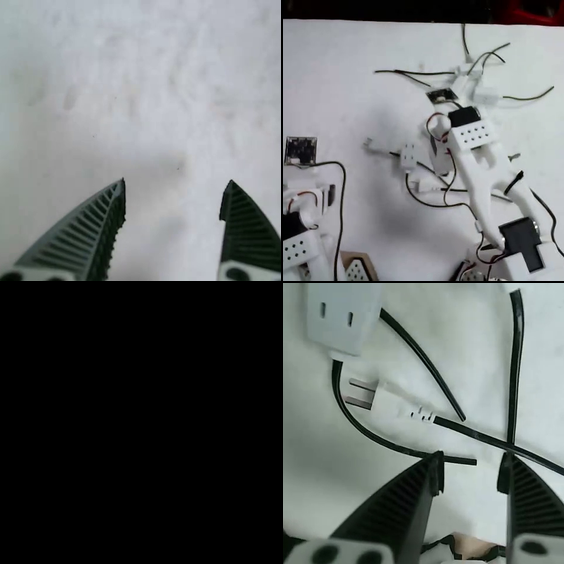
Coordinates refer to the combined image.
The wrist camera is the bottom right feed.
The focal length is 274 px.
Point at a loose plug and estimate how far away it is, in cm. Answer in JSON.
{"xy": [380, 401], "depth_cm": 16.0}
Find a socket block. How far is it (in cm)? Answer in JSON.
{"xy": [343, 316], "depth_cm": 12.6}
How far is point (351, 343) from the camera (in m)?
0.13
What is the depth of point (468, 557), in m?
0.25
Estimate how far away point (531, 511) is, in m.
0.09
